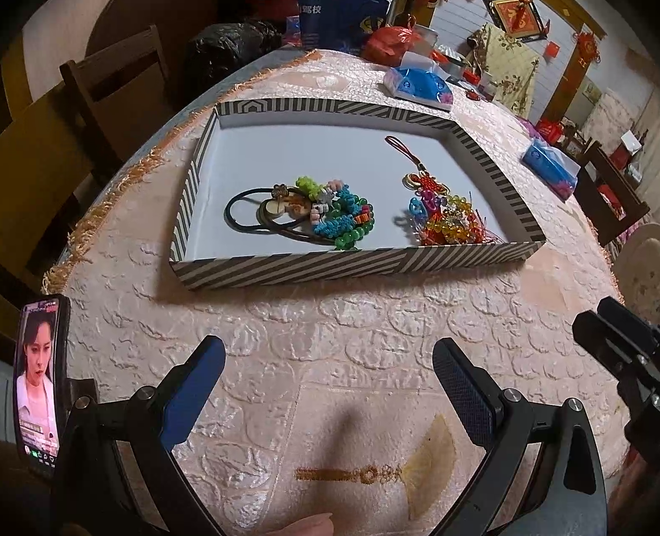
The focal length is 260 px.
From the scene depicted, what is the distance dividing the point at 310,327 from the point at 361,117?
27.2 centimetres

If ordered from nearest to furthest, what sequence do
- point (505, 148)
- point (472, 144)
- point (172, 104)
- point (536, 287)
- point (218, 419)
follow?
point (218, 419)
point (536, 287)
point (472, 144)
point (505, 148)
point (172, 104)

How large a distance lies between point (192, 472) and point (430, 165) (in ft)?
1.193

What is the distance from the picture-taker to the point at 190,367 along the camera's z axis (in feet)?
0.267

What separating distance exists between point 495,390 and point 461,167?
12.36 inches

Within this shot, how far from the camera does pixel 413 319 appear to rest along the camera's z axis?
173 millimetres

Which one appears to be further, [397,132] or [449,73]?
[449,73]

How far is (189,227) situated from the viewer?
165 millimetres

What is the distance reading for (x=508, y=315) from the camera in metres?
0.187

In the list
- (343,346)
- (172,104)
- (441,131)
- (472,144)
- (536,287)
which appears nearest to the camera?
(343,346)

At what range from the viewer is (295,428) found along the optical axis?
0.124m

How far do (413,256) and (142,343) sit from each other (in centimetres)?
19.1

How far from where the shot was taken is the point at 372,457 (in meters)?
0.119

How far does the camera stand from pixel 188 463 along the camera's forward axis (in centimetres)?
9.9

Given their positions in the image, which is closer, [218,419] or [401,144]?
[218,419]

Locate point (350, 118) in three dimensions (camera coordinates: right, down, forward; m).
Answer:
(0.026, -0.191, 0.291)

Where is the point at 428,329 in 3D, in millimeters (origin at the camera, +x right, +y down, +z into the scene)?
(69, 43, 169)

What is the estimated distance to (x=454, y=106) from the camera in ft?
1.579

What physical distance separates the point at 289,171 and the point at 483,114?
0.631m

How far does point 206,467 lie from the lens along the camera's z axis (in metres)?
0.101

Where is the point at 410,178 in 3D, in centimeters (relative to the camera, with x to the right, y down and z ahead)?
(8.4, -9.4, 25.1)

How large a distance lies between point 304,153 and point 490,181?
0.228m
